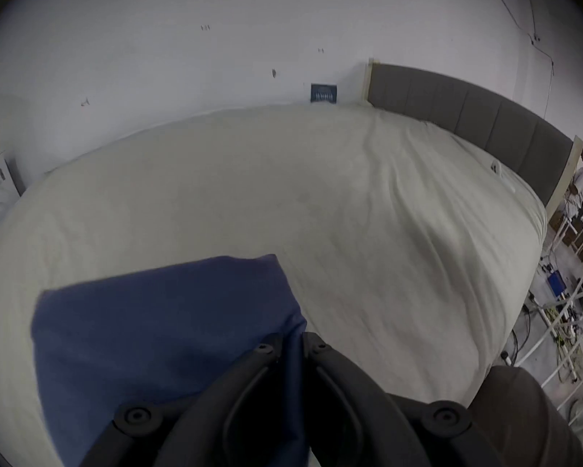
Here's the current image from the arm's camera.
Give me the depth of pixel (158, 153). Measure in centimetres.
40.6 cm
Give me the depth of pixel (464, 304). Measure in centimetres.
16.4 cm
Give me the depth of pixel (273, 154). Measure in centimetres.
36.7 cm
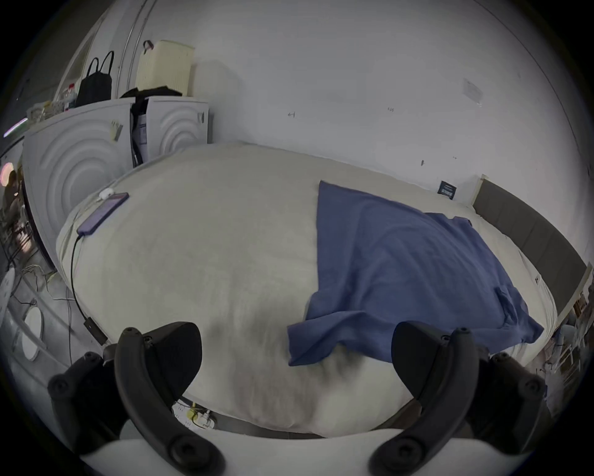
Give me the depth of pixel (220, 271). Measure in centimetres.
19.7 cm
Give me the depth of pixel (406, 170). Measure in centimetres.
105.0 cm
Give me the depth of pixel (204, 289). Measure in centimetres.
17.3 cm
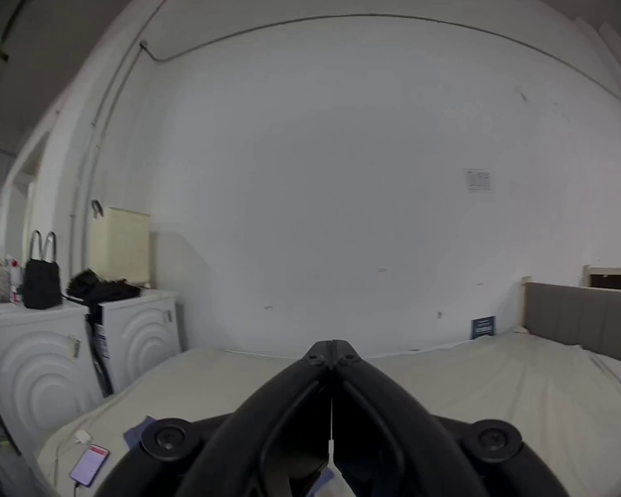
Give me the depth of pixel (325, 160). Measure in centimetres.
131.1 cm
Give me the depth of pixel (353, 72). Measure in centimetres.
130.4 cm
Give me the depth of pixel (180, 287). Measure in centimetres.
143.6 cm
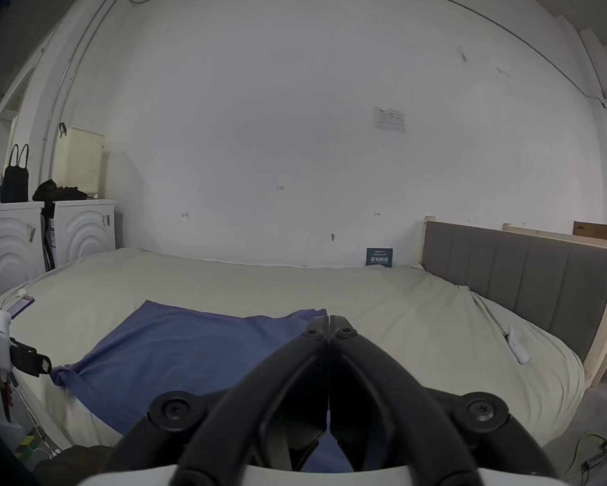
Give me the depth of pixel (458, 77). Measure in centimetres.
113.1 cm
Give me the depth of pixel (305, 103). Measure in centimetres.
123.6 cm
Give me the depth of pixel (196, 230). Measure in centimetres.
138.5 cm
